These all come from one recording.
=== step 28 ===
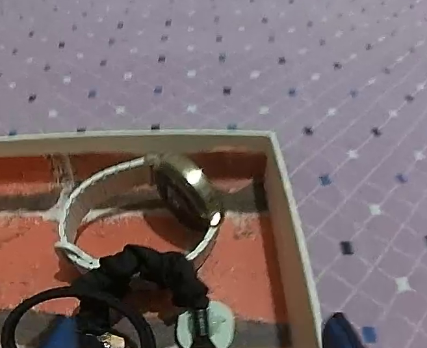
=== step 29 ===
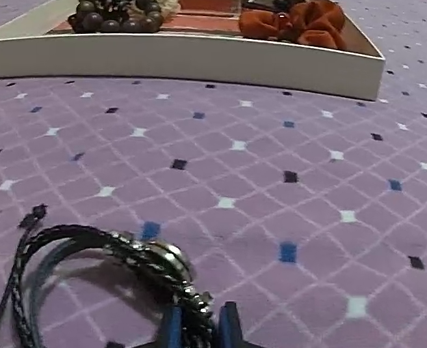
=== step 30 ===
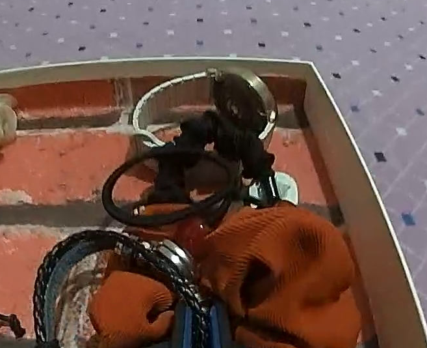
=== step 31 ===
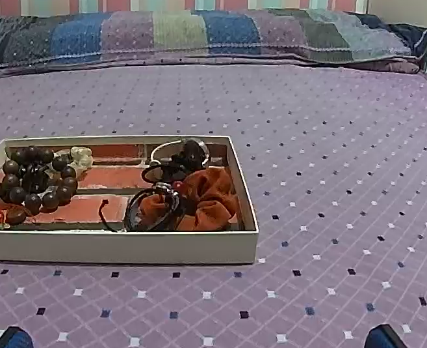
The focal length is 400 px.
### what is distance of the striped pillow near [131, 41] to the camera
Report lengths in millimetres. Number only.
1175

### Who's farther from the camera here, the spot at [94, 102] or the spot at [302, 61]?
spot at [302, 61]

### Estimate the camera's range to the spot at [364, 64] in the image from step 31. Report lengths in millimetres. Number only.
1268

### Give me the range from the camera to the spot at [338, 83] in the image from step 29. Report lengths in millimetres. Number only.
281

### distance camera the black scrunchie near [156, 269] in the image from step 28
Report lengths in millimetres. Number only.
150

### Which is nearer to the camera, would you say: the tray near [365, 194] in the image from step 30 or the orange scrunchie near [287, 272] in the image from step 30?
orange scrunchie

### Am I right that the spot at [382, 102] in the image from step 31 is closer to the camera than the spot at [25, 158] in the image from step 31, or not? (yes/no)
No.

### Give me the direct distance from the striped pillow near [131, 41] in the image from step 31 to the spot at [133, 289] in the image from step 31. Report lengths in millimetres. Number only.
1014

